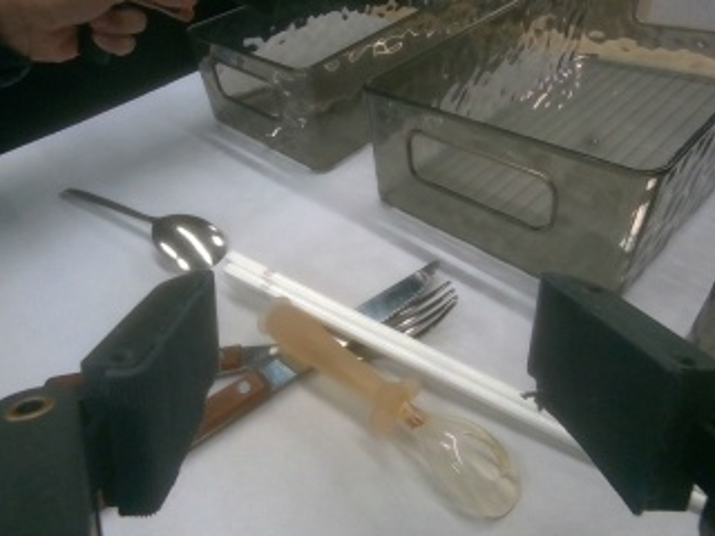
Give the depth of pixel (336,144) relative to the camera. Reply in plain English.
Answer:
The camera depth at pixel (336,144) is 34cm.
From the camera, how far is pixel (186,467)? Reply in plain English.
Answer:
Judging by eye, pixel (186,467) is 20cm from the camera.
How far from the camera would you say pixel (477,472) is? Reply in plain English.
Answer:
In camera coordinates, pixel (477,472) has a depth of 18cm.
